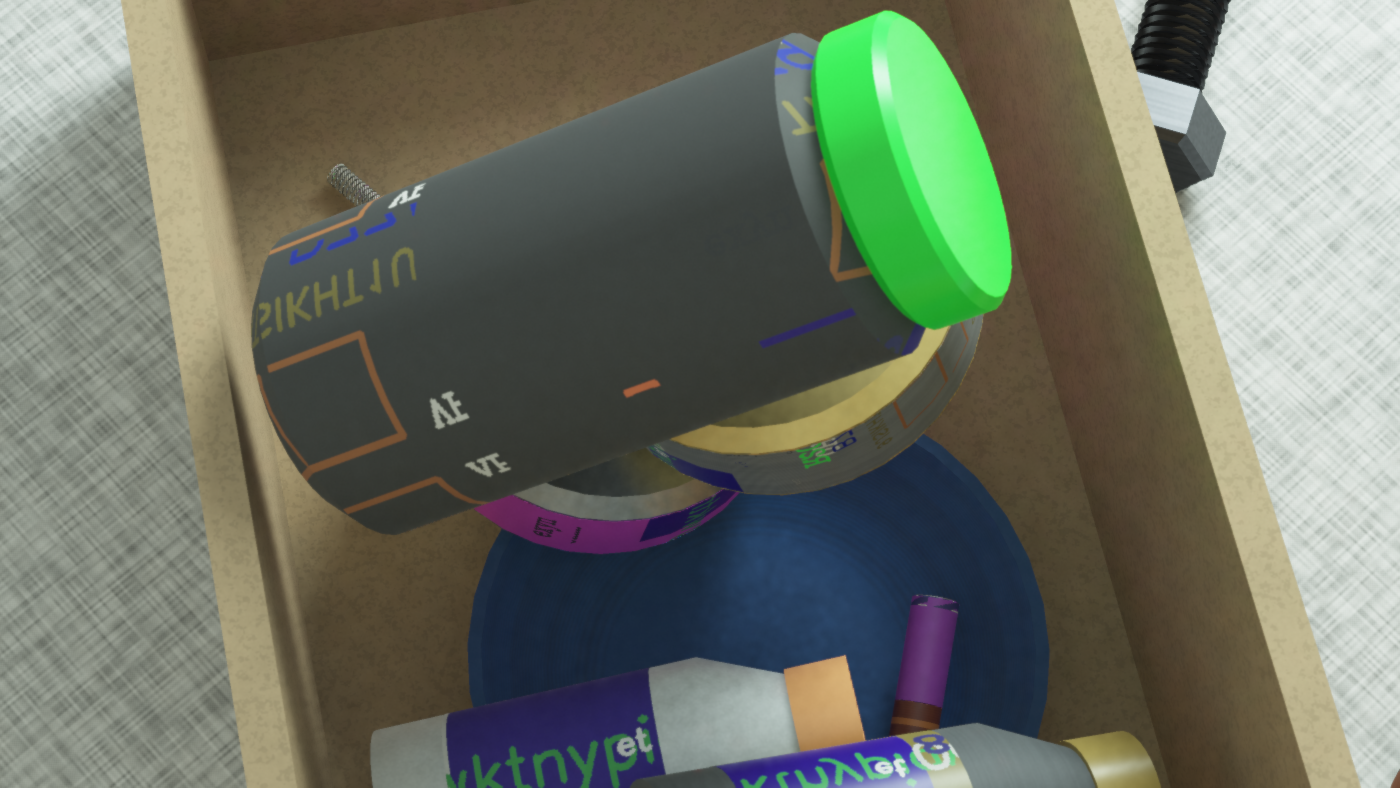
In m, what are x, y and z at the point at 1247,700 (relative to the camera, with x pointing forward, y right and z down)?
(0.609, 0.107, 0.060)

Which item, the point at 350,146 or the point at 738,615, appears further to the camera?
the point at 350,146

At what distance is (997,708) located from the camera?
68.7 cm

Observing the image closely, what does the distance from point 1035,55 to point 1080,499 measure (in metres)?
0.107

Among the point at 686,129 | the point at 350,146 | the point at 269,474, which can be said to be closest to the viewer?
the point at 686,129

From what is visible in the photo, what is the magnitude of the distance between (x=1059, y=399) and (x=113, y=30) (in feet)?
0.829

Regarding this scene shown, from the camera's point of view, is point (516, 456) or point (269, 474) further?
point (269, 474)

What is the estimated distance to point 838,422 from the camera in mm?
618

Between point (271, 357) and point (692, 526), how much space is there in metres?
0.132

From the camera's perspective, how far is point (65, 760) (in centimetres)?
70.1

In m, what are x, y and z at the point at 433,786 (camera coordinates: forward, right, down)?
(0.628, -0.054, 0.079)

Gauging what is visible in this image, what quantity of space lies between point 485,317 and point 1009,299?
20.7 cm

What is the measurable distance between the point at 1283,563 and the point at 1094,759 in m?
0.058

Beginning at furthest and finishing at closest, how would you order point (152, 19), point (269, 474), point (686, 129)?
point (269, 474), point (152, 19), point (686, 129)

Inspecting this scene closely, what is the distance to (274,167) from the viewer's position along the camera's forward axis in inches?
29.93

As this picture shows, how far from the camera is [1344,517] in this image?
72.5 cm

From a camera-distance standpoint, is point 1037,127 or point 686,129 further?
point 1037,127

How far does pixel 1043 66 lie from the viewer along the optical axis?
26.78 inches

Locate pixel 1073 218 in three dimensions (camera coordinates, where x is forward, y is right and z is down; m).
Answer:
(0.680, 0.081, -0.038)

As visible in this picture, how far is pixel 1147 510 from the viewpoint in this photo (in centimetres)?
66.4

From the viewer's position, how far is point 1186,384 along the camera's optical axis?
1.995ft

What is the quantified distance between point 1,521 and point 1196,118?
0.295 metres

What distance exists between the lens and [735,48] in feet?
2.538
